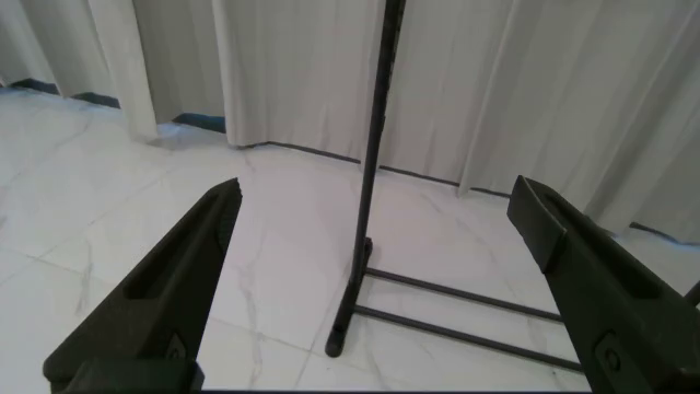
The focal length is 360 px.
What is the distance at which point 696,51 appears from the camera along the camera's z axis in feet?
3.340

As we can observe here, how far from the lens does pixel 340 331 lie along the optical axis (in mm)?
837

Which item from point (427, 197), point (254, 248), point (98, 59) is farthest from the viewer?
point (98, 59)

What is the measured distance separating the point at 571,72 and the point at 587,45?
0.091 m

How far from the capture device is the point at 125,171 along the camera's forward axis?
1.336 m

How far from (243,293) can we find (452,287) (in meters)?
0.589

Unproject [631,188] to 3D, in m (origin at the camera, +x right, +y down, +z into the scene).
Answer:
(0.985, -0.036, 1.219)

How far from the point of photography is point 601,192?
4.309 ft

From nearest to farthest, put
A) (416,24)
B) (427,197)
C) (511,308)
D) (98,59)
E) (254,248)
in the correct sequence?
(511,308)
(254,248)
(416,24)
(427,197)
(98,59)

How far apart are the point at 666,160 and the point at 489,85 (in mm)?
609

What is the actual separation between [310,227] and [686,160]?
1286mm

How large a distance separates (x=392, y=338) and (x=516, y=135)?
934 mm

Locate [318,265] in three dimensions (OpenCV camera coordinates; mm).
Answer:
(-84, 195, 1049)

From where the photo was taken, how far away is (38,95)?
1782mm

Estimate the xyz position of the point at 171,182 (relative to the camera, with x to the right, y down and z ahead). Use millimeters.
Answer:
(-652, -63, 1309)

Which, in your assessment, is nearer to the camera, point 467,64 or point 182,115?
point 467,64

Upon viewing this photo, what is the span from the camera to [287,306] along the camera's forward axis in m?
0.916

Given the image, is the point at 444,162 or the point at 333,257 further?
the point at 444,162

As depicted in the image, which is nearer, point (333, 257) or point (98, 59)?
point (333, 257)

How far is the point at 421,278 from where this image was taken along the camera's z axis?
1054mm

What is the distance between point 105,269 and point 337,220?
692 millimetres

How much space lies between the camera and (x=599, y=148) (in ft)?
4.053

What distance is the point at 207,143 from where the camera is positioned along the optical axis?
1561mm
